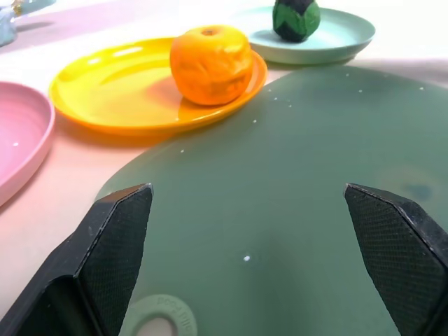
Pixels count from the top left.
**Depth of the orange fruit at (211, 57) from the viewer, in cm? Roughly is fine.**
21 centimetres

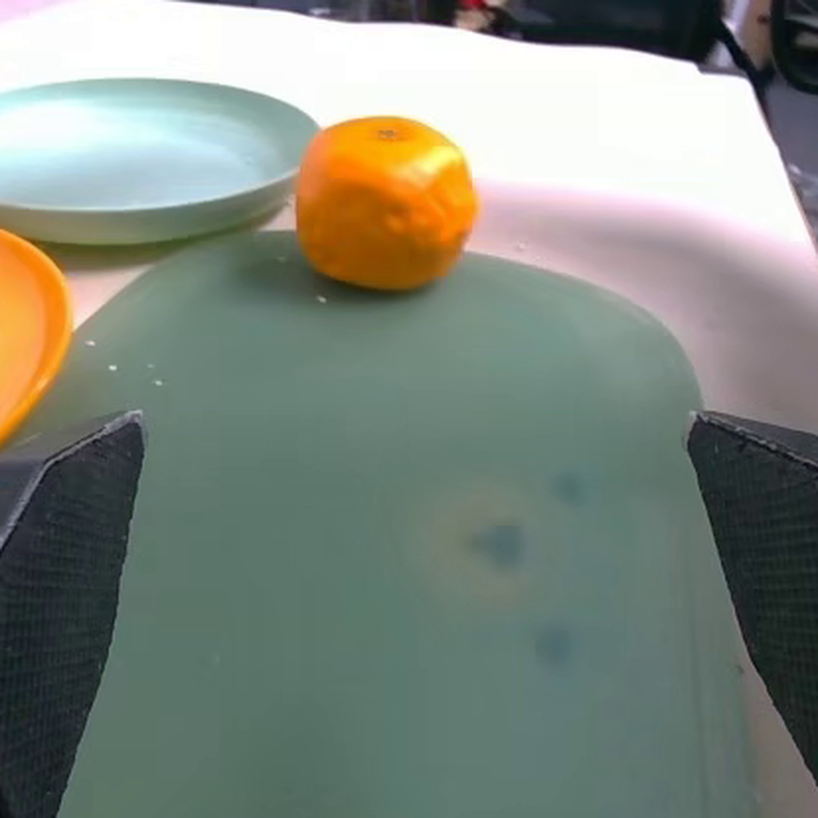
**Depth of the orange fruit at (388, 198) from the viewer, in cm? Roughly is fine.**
27 centimetres

